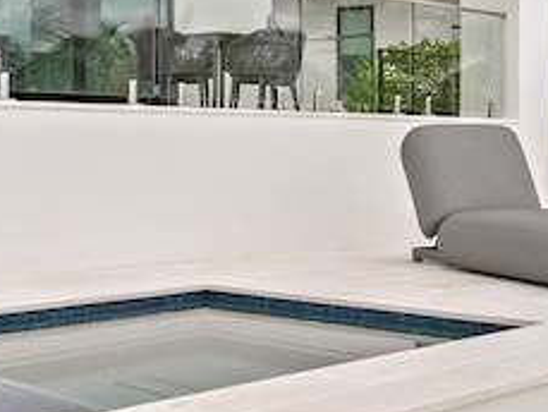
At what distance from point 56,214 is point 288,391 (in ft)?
12.3

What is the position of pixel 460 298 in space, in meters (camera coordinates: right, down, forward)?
(0.90, 0.44, 5.59)

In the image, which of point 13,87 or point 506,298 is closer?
point 506,298

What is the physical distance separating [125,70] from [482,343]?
3.85m

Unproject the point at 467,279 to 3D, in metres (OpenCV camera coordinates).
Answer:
(1.09, 0.41, 6.49)

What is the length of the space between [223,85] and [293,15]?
84 centimetres

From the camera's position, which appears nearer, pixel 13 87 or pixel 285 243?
pixel 13 87

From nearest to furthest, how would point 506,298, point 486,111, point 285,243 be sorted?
point 506,298, point 285,243, point 486,111

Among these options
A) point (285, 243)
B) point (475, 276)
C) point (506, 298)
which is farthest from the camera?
point (285, 243)

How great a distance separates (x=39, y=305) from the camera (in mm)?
5385

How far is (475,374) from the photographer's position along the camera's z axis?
347cm

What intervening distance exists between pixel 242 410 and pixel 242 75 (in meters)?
5.21

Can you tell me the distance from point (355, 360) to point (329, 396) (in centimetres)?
95

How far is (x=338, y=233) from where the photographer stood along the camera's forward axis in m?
8.52

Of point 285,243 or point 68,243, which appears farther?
point 285,243

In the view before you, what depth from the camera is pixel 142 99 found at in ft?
24.0

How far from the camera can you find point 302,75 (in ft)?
27.4

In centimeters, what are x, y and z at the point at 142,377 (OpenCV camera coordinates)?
(-44, 58, 395)

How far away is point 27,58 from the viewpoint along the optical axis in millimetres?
6778

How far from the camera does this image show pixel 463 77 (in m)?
9.46

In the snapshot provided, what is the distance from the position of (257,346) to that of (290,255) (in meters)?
3.34

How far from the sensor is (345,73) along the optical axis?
867 centimetres

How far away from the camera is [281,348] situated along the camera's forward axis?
4.61 meters
